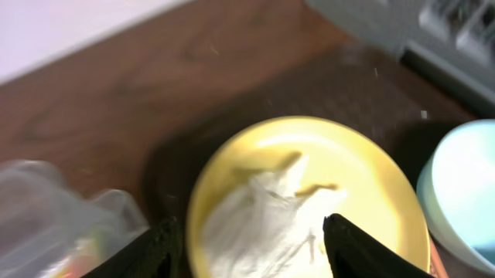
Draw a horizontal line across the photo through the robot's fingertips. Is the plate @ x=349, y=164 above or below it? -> above
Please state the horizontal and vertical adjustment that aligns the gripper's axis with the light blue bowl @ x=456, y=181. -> right by 18.6 centimeters / down by 5.9 centimeters
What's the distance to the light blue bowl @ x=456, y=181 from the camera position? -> ~22.2 centimeters
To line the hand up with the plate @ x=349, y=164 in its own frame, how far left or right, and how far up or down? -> right by 9.2 centimeters / down by 4.9 centimeters
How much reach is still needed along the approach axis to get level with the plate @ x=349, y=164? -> ~12.5 centimeters
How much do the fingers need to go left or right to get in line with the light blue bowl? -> right by 18.6 centimeters
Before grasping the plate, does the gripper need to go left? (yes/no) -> no
